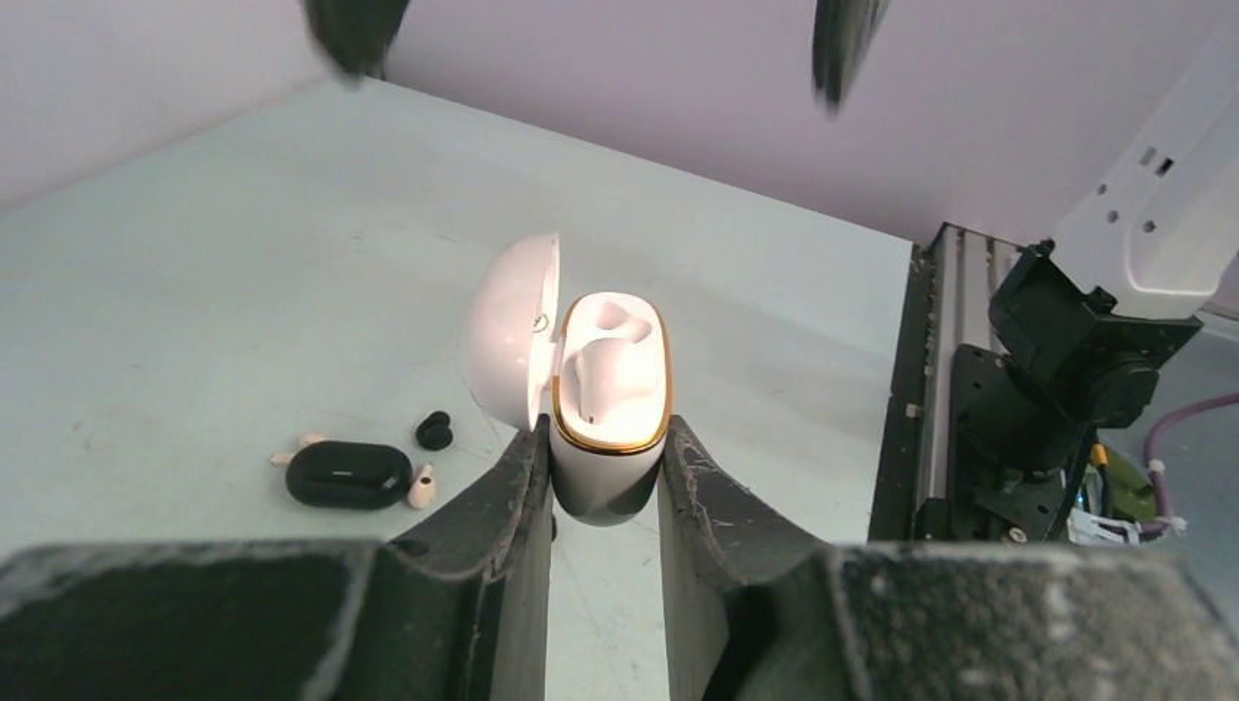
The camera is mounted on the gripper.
What's the actual width across the hinged lid @ x=509, y=342, in millimeters? Digits only.
Answer:
16
What's the length of the vector from the charging case @ x=595, y=358 to the hinged lid @ x=509, y=342, in millimeters? Digits only.
Answer:
17
